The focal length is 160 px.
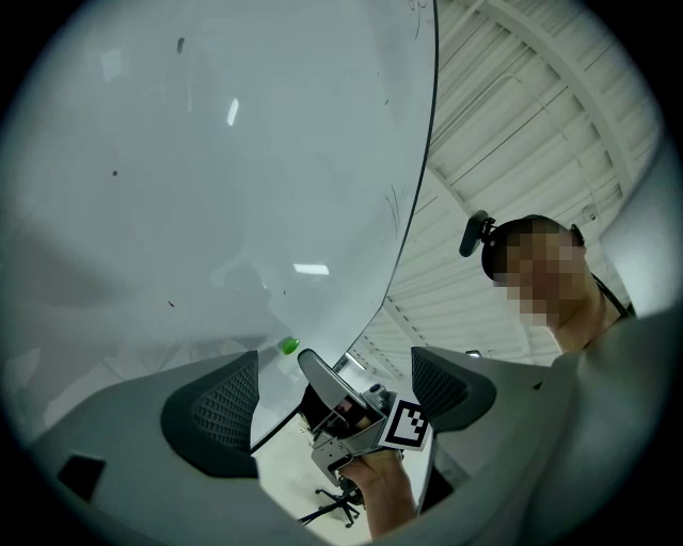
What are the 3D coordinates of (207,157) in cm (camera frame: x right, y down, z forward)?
(-7.2, -6.2, 6.0)

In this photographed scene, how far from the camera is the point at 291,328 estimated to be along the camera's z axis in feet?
0.73

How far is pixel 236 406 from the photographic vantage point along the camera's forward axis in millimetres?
73

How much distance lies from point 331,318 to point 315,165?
11.25 inches

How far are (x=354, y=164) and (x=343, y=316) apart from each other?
32.7 centimetres

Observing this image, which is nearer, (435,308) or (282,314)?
(282,314)

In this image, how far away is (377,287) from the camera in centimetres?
54.6

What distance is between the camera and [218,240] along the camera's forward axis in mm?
91

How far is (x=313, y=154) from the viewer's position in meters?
0.11

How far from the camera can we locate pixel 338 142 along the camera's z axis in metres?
0.12

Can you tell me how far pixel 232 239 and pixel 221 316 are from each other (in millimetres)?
69

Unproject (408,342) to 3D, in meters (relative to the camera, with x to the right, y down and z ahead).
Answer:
(1.347, 1.400, 2.921)

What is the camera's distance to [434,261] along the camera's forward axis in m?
1.83

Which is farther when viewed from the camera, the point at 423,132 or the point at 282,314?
the point at 423,132

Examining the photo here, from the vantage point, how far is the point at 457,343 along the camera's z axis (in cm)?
225.4

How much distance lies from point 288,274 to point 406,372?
4.91 metres

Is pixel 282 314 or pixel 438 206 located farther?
pixel 438 206

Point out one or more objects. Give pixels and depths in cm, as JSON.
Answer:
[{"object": "magnet", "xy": [287, 344], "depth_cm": 22.3}]
